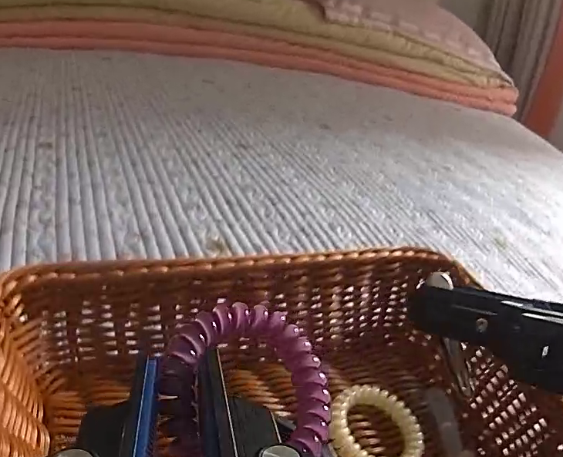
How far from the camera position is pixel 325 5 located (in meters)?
1.03

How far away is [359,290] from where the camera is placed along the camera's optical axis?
0.912 ft

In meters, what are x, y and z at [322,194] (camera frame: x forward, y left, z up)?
(0.493, -0.043, 0.035)

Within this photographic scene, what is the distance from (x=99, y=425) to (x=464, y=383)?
0.24 meters

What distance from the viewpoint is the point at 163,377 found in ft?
0.39

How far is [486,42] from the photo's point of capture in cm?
202.6

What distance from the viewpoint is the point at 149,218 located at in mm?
372

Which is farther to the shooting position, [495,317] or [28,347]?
[28,347]

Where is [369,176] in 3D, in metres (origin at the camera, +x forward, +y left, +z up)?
(0.577, -0.110, 0.063)

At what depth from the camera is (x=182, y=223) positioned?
377 millimetres

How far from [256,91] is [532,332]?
72.8cm

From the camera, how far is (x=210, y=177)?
18.12 inches

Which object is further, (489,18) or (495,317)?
(489,18)

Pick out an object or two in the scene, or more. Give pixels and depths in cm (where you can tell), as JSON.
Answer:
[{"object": "cream spiral hair tie", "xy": [377, 432]}, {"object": "purple spiral hair tie", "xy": [250, 351]}, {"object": "quilted bedspread", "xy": [25, 174], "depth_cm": 38.1}]

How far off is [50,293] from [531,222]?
64.0 centimetres

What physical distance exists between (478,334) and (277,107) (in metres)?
0.64

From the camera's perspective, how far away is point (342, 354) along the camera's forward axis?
0.28 m
